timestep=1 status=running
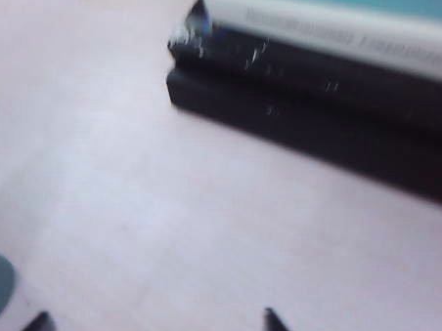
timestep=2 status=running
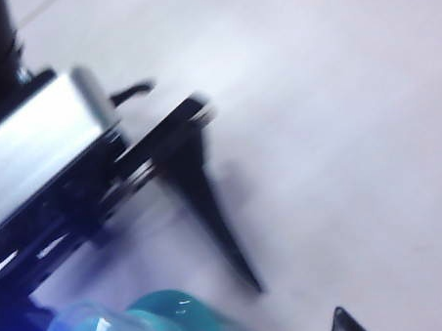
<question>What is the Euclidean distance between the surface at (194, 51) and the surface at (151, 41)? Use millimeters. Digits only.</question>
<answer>39</answer>
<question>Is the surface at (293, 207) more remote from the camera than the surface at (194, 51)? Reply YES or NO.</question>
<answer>NO.</answer>
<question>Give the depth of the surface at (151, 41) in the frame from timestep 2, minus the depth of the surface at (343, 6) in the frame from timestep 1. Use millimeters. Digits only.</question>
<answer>117</answer>
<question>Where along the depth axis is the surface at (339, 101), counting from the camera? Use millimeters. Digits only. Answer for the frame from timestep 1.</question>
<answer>224</answer>
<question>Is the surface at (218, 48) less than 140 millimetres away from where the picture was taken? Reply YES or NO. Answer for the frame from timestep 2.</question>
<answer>NO.</answer>
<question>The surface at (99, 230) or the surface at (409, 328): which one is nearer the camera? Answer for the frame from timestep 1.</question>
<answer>surface at (409, 328)</answer>
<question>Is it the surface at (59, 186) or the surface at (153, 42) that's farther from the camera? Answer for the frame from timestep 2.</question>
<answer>surface at (153, 42)</answer>
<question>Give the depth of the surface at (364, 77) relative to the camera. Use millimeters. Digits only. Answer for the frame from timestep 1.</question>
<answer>217</answer>
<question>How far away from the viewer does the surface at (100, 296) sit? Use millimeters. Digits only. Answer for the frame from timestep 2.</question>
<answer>255</answer>
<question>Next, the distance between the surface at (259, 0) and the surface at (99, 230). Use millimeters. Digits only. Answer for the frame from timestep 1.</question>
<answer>154</answer>
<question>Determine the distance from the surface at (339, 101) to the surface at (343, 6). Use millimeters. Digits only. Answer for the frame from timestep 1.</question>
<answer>46</answer>
